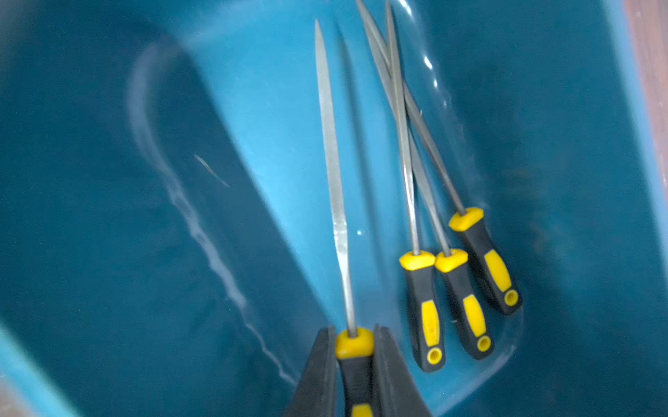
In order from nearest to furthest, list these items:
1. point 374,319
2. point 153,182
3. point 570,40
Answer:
point 570,40 → point 153,182 → point 374,319

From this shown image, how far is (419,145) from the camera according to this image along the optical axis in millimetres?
126

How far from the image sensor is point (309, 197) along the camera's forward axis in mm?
118

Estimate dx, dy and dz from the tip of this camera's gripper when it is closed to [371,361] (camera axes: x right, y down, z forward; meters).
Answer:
(0.006, -0.004, -0.017)

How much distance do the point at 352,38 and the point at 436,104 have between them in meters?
0.053

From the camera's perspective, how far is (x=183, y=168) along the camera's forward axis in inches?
4.15

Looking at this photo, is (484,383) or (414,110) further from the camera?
(484,383)

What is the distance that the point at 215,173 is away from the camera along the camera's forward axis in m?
0.109

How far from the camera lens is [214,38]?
4.07 inches

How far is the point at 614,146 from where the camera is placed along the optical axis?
0.075 m

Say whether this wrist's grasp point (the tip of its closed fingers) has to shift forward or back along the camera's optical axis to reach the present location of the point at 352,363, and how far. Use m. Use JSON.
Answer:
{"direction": "back", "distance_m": 0.019}

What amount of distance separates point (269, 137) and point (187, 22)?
0.053 m

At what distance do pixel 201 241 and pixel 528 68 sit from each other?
0.148 m

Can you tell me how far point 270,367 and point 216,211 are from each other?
0.078 m

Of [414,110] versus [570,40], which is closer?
[570,40]

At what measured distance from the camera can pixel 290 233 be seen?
0.118m

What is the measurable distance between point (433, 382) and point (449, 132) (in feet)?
0.446

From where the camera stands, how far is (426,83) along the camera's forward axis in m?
0.122

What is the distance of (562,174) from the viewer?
9.3 cm

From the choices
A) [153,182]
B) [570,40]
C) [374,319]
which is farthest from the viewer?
[374,319]

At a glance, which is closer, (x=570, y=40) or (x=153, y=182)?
(x=570, y=40)

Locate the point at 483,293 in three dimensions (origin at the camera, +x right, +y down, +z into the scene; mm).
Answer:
(87, 47, 140)

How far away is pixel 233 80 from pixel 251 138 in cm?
2.5

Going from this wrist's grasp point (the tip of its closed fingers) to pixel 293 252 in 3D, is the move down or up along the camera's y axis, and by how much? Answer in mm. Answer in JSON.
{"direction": "up", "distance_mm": 30}

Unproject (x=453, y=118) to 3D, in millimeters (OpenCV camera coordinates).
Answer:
(61, -45, 124)

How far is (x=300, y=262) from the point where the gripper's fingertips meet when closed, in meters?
0.043

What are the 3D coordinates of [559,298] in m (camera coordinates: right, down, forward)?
(0.110, 0.041, 0.116)
